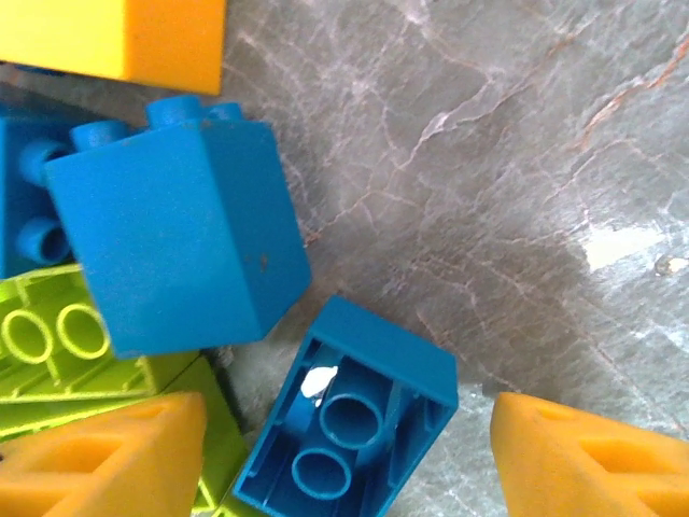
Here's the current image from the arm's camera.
(1) Is it wrong to say the lime green brick at (54, 345) isn't to the left of the bigger blue brick at (178, 238)?
A) yes B) no
Solution: A) yes
(2) Going to the lime green brick at (54, 345) after the bigger blue brick at (178, 238), would the gripper head right or left?
A) left B) right
Solution: A) left
(3) A scanner reads this picture one horizontal line at a time, beginning with the top line. Which of the lime green brick at (54, 345) or the bigger blue brick at (178, 238) does it reach first?
A) the lime green brick B) the bigger blue brick
Solution: B) the bigger blue brick
(4) In a NumPy image array indexed as img[row, col] with row 0 at the top, is the row index of the flat orange-yellow brick at (120, 37) larger than that of the bigger blue brick at (178, 238)?
A) no B) yes
Solution: A) no
(5) In a depth image where larger numbers mean farther from the camera, which would have the larger value, the flat orange-yellow brick at (120, 37) or the lime green brick at (54, 345)?
A) the flat orange-yellow brick B) the lime green brick
Solution: B) the lime green brick
